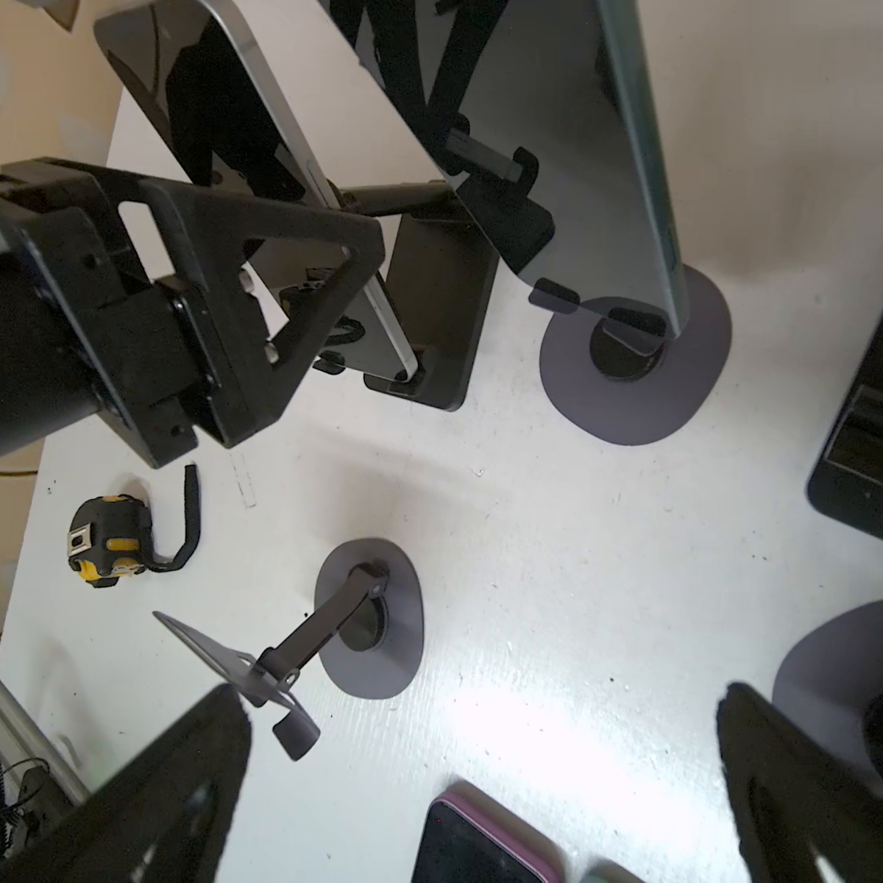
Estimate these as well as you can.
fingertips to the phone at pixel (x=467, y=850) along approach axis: 2.4 inches.
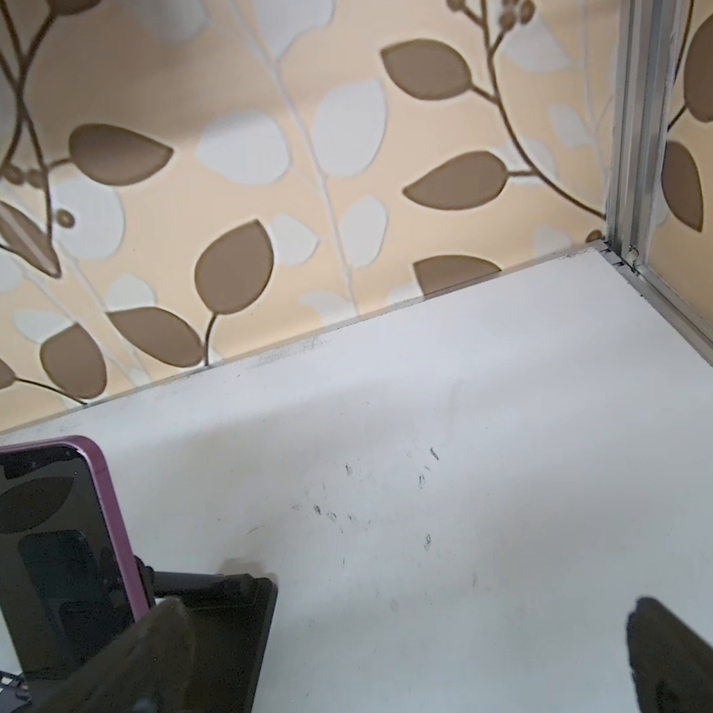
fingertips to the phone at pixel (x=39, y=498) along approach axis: 3.3 inches.
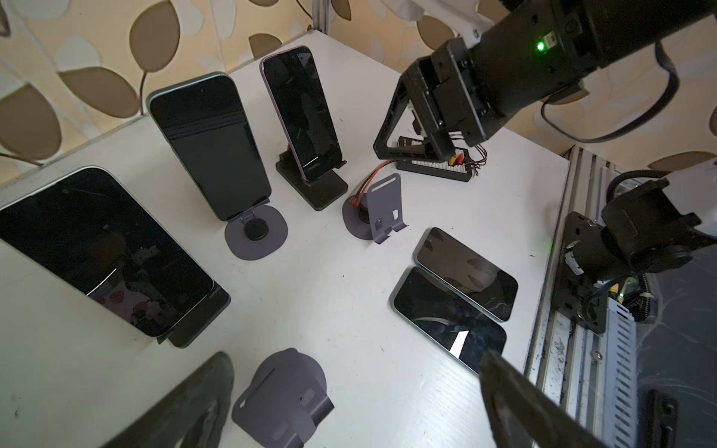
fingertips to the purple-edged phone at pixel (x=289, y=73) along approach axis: 11.1 inches.
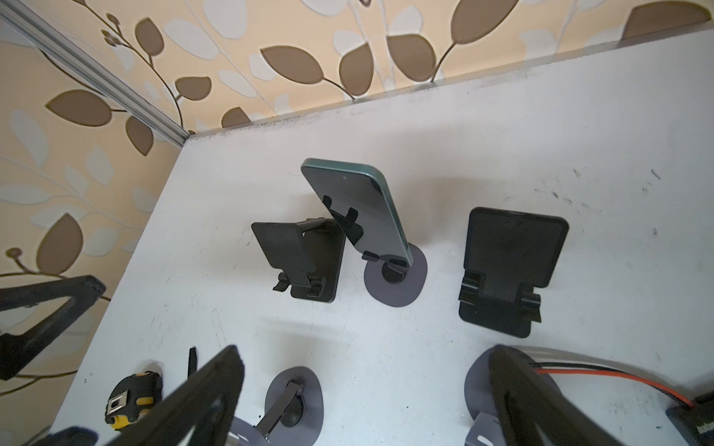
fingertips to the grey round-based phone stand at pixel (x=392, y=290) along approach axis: 7.3 inches.
